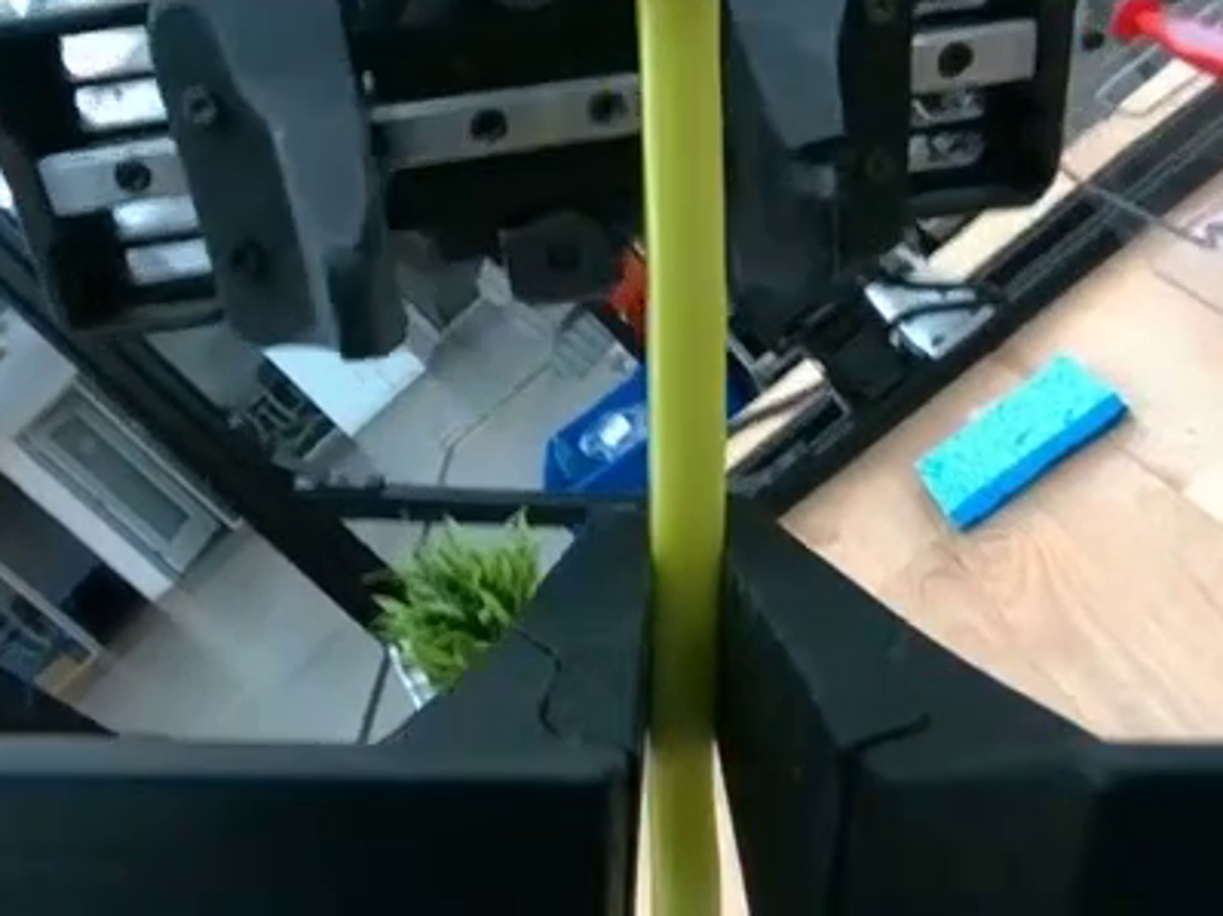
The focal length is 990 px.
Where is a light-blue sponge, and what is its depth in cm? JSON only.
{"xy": [1062, 408], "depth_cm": 51.5}
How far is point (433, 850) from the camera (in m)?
0.035
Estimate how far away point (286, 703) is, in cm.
385.8
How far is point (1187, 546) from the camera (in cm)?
41.1
